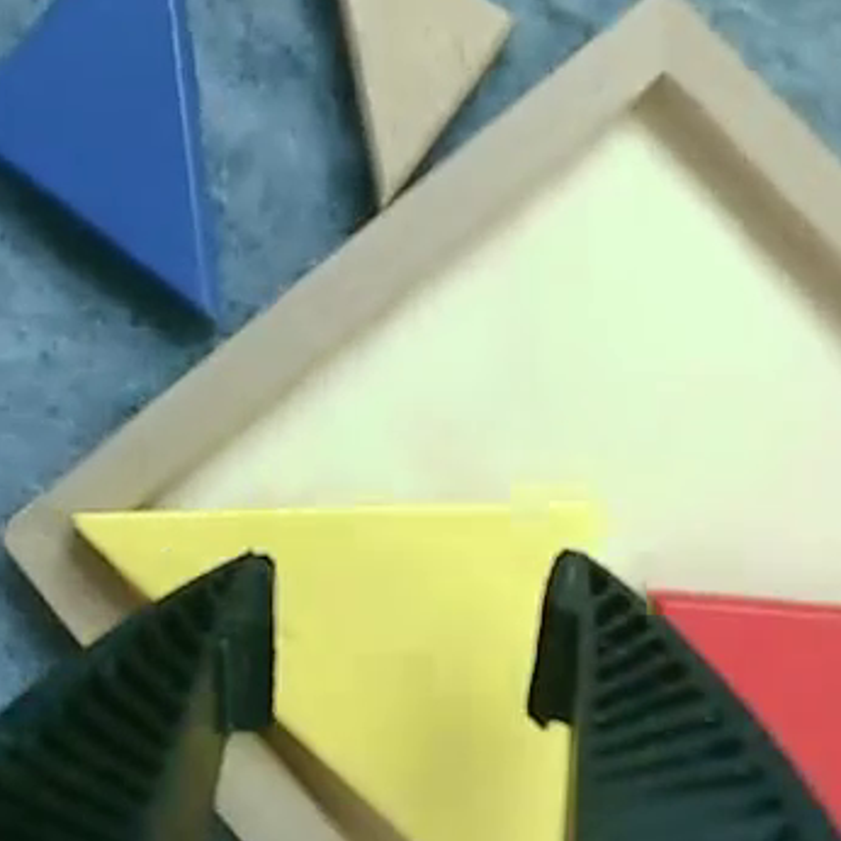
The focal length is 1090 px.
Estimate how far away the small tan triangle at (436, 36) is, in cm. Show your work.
Real size ≈ 2.3 cm
Endpoints: (349, 54), (511, 22)
Size in pixels = √((511 − 349)² + (54 − 22)²) = 165 px
Distance = focal length × real size ÷ size in pixels = 1090 × 2.3 ÷ 165 = 15.2 cm
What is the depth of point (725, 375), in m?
0.153
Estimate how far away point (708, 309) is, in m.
0.154
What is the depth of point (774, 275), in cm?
15.4
